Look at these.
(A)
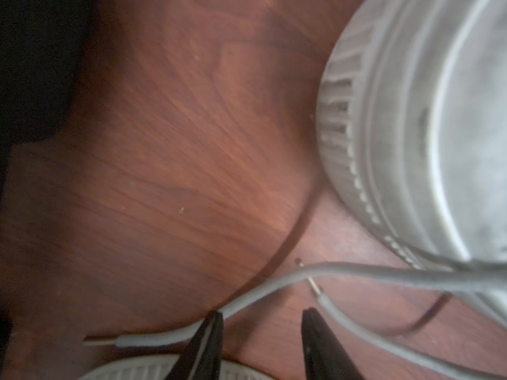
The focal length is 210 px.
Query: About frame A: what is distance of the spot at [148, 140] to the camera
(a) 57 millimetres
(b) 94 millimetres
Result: (b) 94 millimetres
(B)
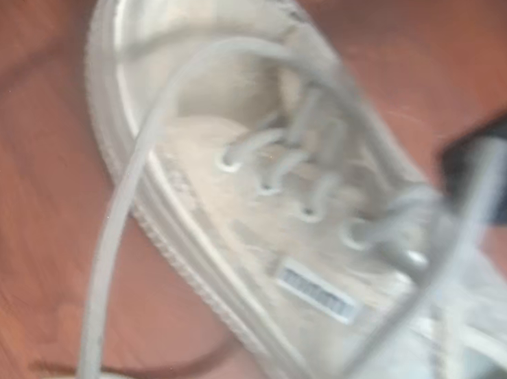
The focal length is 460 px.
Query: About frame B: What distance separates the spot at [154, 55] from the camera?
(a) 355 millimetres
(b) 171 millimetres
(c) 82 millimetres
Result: (b) 171 millimetres
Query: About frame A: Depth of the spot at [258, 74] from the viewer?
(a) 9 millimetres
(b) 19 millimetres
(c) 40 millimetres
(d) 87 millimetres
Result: (d) 87 millimetres
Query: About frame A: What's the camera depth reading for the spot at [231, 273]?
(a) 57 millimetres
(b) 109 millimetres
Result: (b) 109 millimetres
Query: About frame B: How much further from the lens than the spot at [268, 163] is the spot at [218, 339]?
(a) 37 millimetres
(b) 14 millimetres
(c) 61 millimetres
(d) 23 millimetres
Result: (a) 37 millimetres
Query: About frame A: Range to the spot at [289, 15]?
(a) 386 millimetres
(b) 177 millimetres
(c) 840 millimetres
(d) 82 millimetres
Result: (d) 82 millimetres
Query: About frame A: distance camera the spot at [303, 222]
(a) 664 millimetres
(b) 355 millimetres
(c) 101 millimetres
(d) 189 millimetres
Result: (c) 101 millimetres
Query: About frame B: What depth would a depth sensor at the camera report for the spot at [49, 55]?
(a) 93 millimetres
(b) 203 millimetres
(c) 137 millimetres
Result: (b) 203 millimetres
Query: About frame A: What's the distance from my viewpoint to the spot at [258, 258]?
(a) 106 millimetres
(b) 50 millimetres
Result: (a) 106 millimetres
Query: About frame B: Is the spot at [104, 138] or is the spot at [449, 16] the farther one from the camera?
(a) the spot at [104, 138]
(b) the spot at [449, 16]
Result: (b) the spot at [449, 16]
